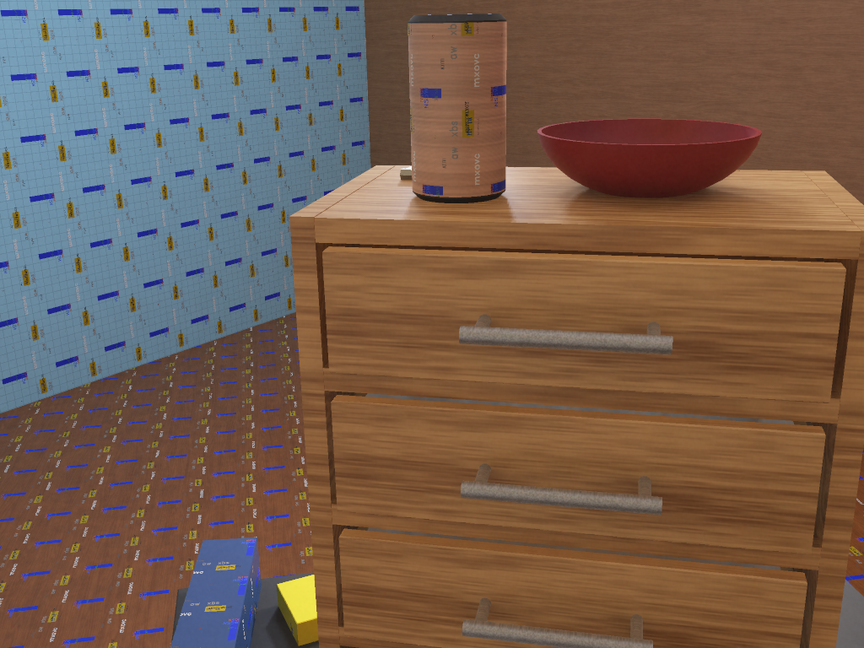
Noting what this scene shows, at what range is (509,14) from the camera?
15.553 feet

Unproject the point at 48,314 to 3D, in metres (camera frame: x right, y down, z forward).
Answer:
(-1.686, -0.043, 4.114)

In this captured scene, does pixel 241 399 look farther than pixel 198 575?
Yes

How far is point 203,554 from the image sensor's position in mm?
1084

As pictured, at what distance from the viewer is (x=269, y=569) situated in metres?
2.841

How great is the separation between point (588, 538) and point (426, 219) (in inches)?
9.50

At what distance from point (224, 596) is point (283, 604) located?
3.52 inches

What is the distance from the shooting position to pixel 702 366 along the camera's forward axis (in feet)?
1.857

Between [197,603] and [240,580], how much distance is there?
0.057m

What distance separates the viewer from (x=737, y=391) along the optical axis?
566 millimetres

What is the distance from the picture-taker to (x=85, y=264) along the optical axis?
4.213 m

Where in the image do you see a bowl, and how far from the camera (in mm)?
[648, 161], 595 mm

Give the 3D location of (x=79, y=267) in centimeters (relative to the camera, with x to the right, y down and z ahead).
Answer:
(-157.8, -25.5, 419.2)

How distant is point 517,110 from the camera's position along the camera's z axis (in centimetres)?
485.6

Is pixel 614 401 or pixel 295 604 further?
pixel 295 604

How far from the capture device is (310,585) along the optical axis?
108.5cm

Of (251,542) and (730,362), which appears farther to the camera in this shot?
(251,542)

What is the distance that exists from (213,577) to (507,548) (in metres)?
0.511
